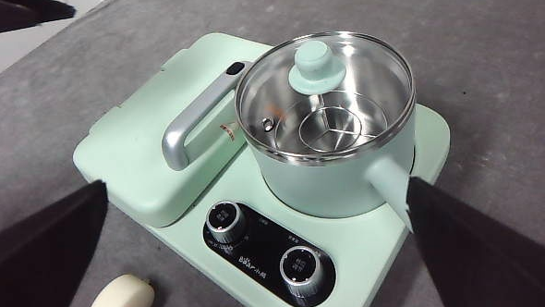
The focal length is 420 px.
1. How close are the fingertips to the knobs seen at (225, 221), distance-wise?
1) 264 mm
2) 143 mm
1
